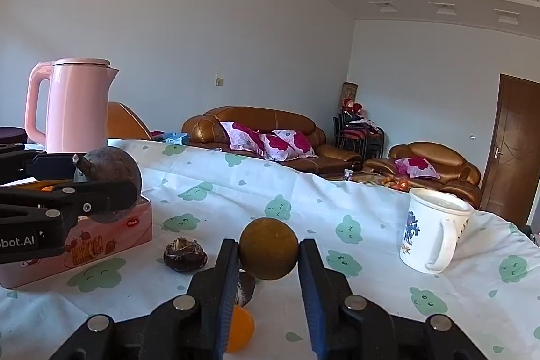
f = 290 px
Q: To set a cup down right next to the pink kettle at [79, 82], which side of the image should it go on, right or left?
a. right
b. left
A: b
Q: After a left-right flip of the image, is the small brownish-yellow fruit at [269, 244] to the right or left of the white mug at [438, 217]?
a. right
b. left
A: a
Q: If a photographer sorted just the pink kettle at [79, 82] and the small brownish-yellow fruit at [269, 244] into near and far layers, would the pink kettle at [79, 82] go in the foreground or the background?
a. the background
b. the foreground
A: a
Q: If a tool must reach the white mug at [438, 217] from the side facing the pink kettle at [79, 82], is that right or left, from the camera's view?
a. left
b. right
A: a
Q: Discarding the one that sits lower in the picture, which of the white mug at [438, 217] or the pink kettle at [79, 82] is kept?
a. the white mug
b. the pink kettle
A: b
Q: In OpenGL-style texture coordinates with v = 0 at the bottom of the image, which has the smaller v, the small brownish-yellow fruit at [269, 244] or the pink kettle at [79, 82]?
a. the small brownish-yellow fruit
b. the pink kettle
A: a
